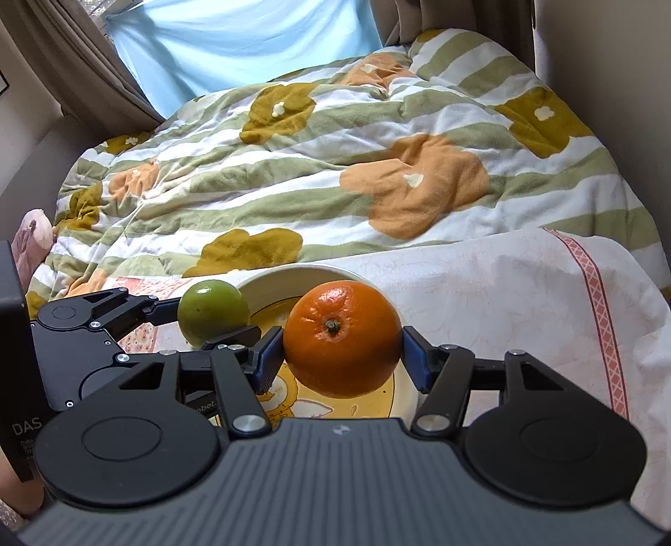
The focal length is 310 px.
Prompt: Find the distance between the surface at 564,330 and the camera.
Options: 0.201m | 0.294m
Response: 0.201m

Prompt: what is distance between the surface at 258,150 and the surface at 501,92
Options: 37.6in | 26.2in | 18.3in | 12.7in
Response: 26.2in

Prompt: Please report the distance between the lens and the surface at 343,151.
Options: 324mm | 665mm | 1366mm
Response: 665mm

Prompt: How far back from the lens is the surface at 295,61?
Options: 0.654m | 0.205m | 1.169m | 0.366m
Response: 1.169m

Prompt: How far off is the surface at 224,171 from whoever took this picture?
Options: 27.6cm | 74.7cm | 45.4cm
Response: 74.7cm

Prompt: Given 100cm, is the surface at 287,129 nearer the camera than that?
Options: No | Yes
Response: Yes

